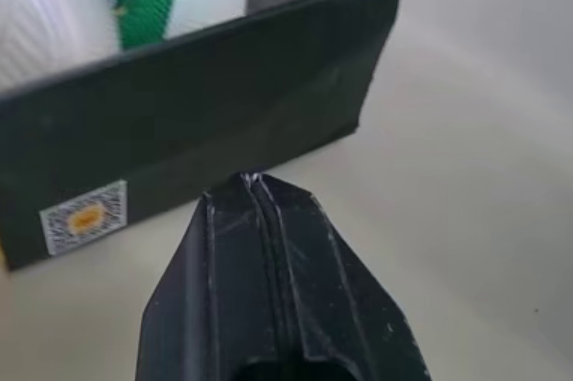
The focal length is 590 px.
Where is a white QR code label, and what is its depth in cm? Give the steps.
Pixel: (93, 215)
Edge pixels: (45, 235), (126, 201)
Apparent size = sqrt((126 - 45)^2 + (235 - 201)^2) = 88 px
Physical size ≈ 2.5 cm
Distance from the camera = focal length * physical size / apparent size = 590 * 2.5 / 88 = 16.8 cm
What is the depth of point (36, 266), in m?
0.171
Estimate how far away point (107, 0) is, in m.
0.167
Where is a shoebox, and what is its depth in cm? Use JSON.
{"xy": [71, 156], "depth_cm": 14.6}
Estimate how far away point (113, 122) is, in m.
0.145
